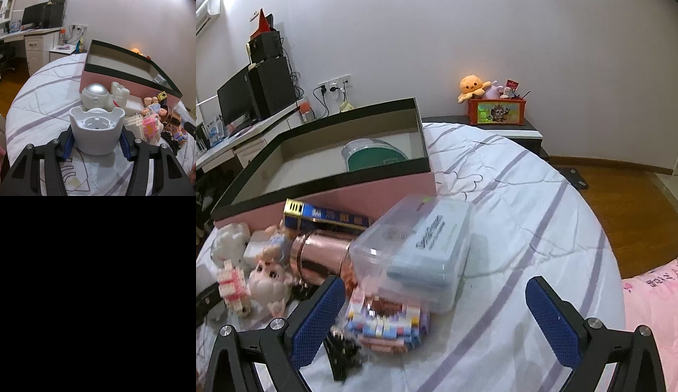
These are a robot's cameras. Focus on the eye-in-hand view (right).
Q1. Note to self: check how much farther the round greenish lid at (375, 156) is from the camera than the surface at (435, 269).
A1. around 98 millimetres

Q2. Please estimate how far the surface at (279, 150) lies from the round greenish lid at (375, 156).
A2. around 282 millimetres

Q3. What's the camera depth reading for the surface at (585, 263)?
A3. around 138 millimetres

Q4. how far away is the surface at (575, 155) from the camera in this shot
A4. around 1520 millimetres

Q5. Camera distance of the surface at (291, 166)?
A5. around 320 millimetres

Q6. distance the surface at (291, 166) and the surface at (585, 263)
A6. around 431 millimetres

